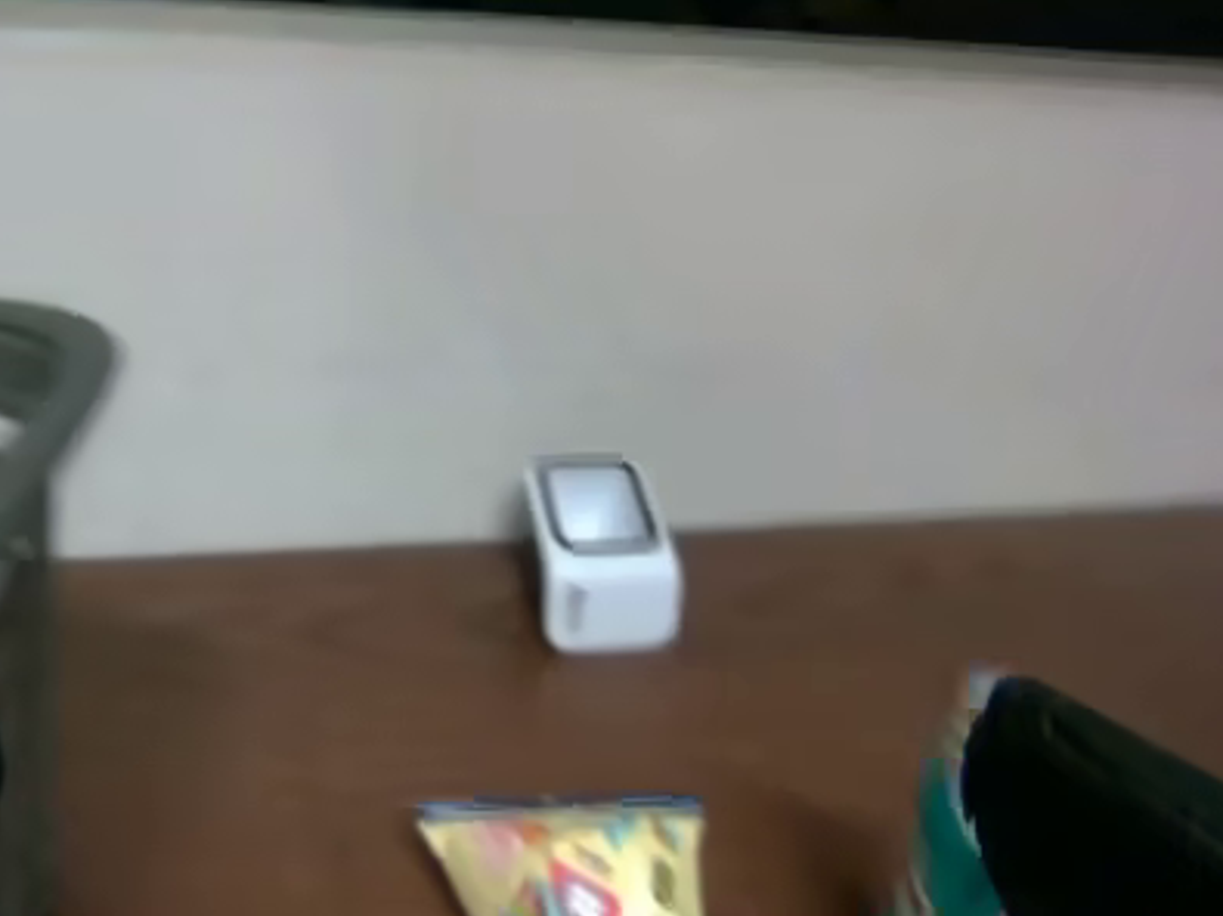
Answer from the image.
Q: I'm about to grab the white barcode scanner. How wide is it (centimeters)? No need to be exact. Leave out the unit.
A: 9
Q: Can you estimate how long the white barcode scanner is (centimeters)? No need to be exact. Leave out the unit.
A: 13
Q: nearer the camera? the yellow snack bag or the white barcode scanner
A: yellow snack bag
Q: how far is the yellow snack bag @ (558, 864) from the white barcode scanner @ (608, 561) in real life
Use centimeters. No need to be exact. Leave out the unit.
A: 24
